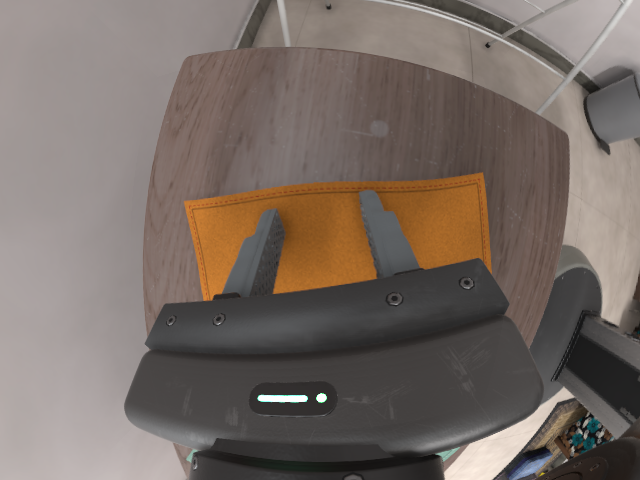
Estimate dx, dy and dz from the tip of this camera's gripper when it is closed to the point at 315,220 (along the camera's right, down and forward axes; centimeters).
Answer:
(-0.3, 0.3, 1.7)

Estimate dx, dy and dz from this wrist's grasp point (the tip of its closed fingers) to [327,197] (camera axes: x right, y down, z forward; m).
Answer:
(0.005, -0.013, 0.014)

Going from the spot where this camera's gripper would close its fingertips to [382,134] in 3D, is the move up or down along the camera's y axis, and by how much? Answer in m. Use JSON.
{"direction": "up", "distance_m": 0.059}

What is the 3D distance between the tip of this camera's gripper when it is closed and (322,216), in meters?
0.016

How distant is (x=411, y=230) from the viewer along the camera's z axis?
0.532 ft

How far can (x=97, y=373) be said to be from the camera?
0.300m

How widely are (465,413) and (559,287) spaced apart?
649 mm

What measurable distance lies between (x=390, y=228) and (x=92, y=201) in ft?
1.574

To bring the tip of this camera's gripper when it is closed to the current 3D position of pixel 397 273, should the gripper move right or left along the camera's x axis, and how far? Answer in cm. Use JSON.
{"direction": "right", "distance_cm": 2.7}

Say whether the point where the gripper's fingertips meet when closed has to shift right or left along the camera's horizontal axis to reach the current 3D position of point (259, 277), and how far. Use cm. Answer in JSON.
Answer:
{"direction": "left", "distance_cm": 2.7}

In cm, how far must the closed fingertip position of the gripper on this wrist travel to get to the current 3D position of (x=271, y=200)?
4.2

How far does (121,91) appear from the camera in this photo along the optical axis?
275 mm

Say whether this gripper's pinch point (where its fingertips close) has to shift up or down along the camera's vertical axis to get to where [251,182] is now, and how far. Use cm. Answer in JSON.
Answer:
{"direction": "up", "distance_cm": 2.6}

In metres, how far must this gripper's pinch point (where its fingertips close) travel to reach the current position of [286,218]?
0.031

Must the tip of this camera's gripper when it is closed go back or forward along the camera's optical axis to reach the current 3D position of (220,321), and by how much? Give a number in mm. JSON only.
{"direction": "back", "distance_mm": 88}

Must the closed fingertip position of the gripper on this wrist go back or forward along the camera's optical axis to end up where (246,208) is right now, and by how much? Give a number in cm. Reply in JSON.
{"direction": "forward", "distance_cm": 2.1}

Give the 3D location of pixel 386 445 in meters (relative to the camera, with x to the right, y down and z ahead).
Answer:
(0.012, 0.037, 0.031)

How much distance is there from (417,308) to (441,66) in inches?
33.93

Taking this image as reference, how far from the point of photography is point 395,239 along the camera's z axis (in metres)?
0.097

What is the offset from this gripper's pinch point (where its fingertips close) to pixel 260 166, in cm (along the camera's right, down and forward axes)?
(-4.5, -3.8, 1.8)
